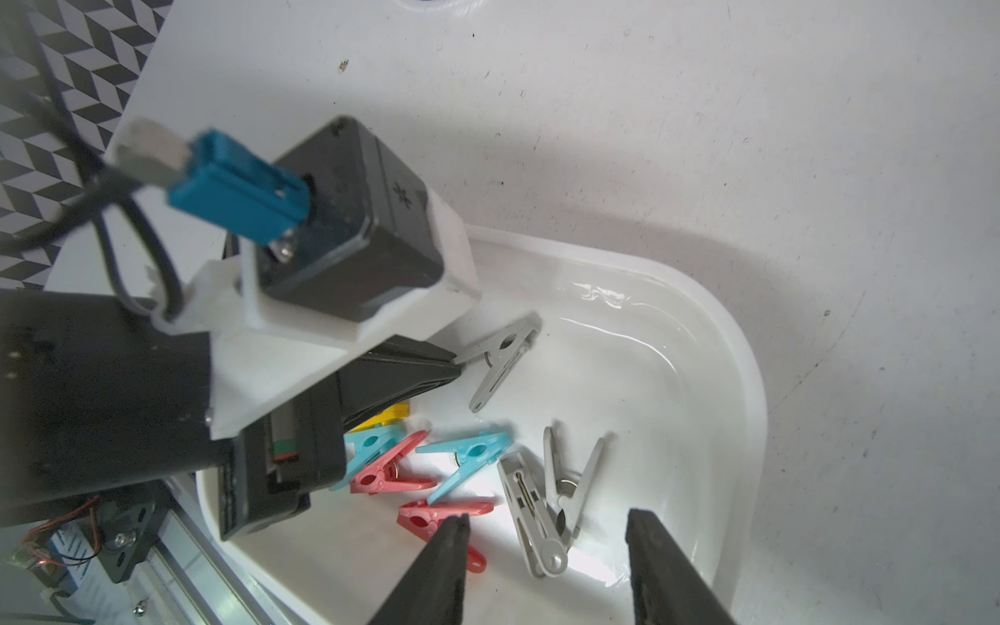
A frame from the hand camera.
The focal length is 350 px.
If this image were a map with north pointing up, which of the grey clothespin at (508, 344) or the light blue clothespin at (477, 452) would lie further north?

the grey clothespin

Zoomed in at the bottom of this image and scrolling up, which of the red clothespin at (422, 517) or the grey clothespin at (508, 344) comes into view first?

the red clothespin

